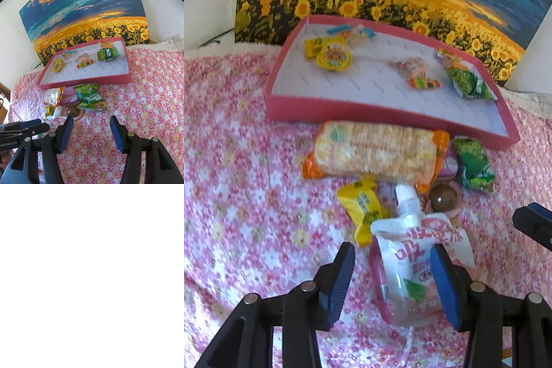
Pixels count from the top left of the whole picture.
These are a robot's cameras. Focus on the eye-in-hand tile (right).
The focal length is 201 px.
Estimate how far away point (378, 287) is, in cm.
12.4
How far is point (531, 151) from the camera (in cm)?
27.3
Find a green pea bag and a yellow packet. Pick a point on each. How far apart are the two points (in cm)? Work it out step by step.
Green pea bag: at (468, 82), depth ≈ 21.6 cm
Yellow packet: at (363, 208), depth ≈ 13.5 cm
Difference in the image plane ≈ 19.7 cm
Depth difference = 21.6 − 13.5 = 8.1 cm
Straight-line distance = √(difference in the image plane² + depth difference²) = √(19.7² + 8.1²) = 21.3 cm
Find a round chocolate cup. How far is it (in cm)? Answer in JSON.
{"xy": [443, 198], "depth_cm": 17.0}
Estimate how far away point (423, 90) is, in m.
0.215
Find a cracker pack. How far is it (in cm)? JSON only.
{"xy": [373, 151], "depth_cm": 13.7}
